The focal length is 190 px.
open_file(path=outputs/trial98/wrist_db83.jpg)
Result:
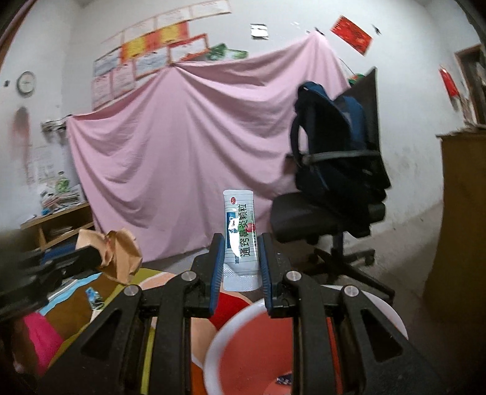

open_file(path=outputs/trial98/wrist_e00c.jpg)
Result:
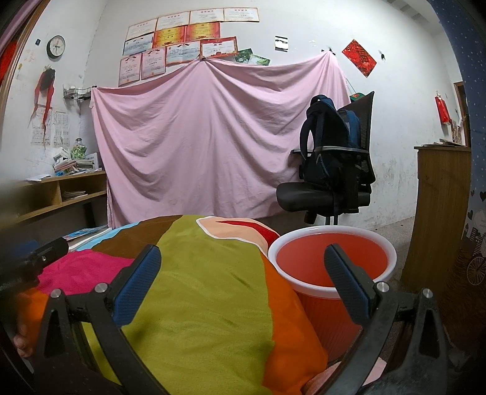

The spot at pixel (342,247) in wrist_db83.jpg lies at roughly 526 mm from the camera.
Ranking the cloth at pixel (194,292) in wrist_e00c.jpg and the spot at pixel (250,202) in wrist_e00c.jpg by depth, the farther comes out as the spot at pixel (250,202) in wrist_e00c.jpg.
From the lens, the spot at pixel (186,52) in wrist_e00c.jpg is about 1062 mm away.
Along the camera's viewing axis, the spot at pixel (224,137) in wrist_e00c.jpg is 1189 mm out.
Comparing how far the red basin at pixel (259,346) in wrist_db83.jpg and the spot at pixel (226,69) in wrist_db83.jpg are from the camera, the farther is the spot at pixel (226,69) in wrist_db83.jpg.
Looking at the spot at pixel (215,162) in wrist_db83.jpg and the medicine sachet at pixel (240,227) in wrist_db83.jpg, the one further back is the spot at pixel (215,162) in wrist_db83.jpg.
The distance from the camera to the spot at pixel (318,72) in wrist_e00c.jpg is 1136 mm.
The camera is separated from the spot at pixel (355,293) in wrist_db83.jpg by 63 mm.
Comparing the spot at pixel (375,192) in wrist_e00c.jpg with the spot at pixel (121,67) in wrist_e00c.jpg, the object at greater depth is the spot at pixel (375,192) in wrist_e00c.jpg.
